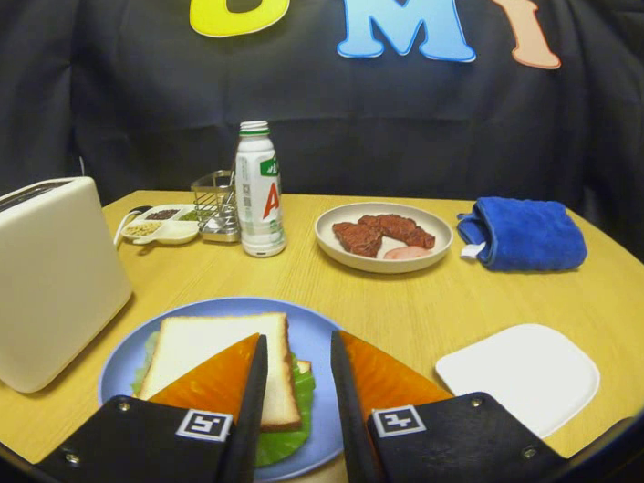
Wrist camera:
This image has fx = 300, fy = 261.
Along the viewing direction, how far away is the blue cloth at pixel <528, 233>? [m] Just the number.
0.343

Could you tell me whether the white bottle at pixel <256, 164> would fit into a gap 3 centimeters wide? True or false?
False.

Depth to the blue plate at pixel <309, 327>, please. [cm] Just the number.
26.7

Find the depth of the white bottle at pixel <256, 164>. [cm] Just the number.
37.2

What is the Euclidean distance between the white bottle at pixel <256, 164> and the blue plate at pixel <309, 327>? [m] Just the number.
0.232

